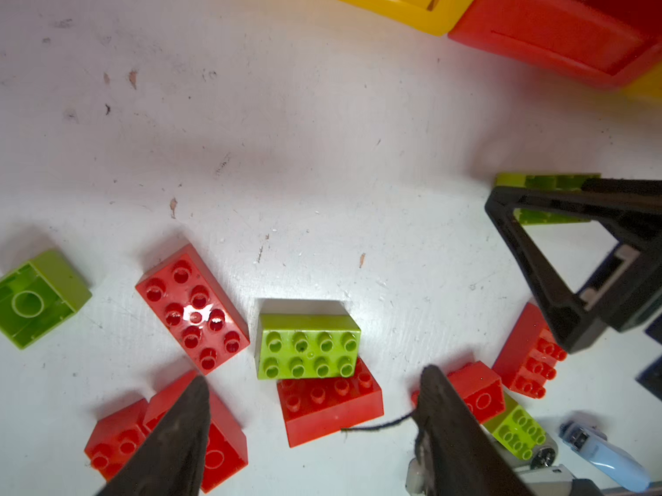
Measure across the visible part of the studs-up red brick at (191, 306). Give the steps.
True span ≈ 6.4 cm
Edge pixels: (162, 264), (228, 358)
Span in the image = √((228 - 162)² + (358 - 264)²) = 115 px
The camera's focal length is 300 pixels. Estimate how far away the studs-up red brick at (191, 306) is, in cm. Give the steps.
Depth = focal length · true span / span in the image = 300 · 6.4 / 115 = 16.7 cm
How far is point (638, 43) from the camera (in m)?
0.16
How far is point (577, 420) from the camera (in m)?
0.28
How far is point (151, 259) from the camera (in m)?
0.17
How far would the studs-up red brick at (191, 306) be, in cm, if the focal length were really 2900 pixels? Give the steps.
Depth = focal length · true span / span in the image = 2900 · 6.4 / 115 = 161.4 cm
